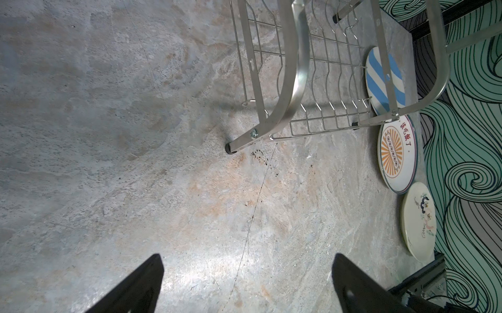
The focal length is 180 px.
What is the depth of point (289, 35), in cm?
11.3
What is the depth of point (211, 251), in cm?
22.2
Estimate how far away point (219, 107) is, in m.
0.242
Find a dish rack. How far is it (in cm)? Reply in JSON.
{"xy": [298, 36], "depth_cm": 11.1}
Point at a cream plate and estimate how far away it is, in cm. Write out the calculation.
Position in the image: (419, 228)
Edge pixels: (415, 182), (421, 261)
Apparent span = √((421 - 415)² + (261 - 182)²) = 79 px
Real span ≈ 20.3 cm
Distance from the camera = focal length · real span / apparent span = 180 · 20.3 / 79 = 46.3 cm
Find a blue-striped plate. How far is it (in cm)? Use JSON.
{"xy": [375, 85], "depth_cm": 44.7}
